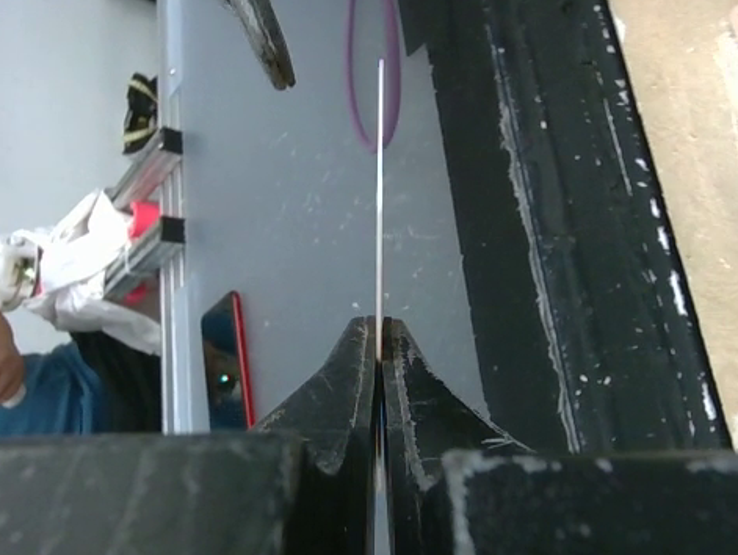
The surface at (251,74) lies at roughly 22.3 inches from the camera.
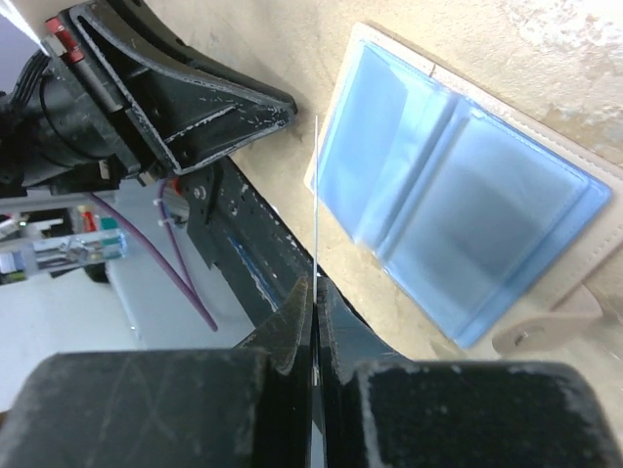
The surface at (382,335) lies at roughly 9.2 inches from the camera.
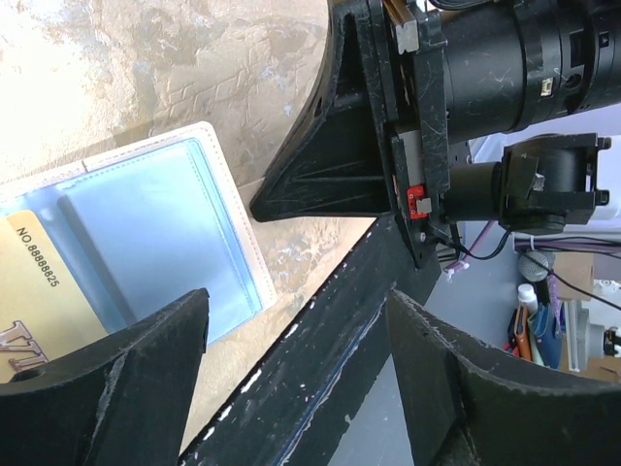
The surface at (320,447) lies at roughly 10.9 inches from the camera.
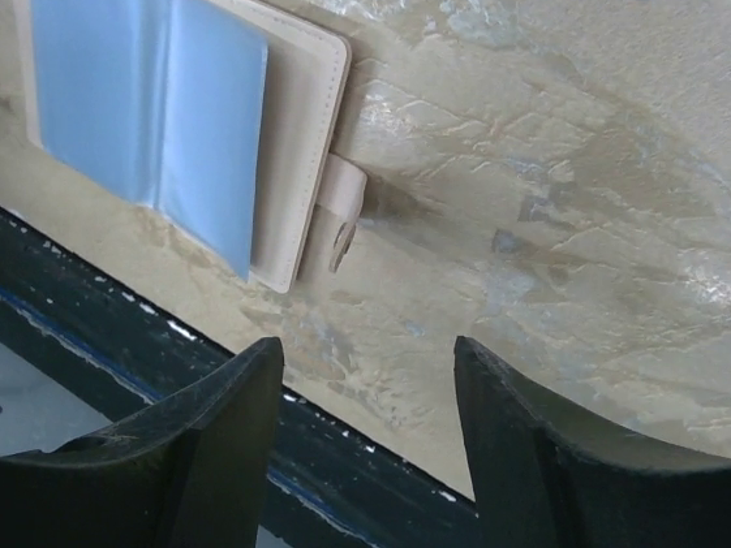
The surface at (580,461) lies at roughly 2.5 inches from the camera.
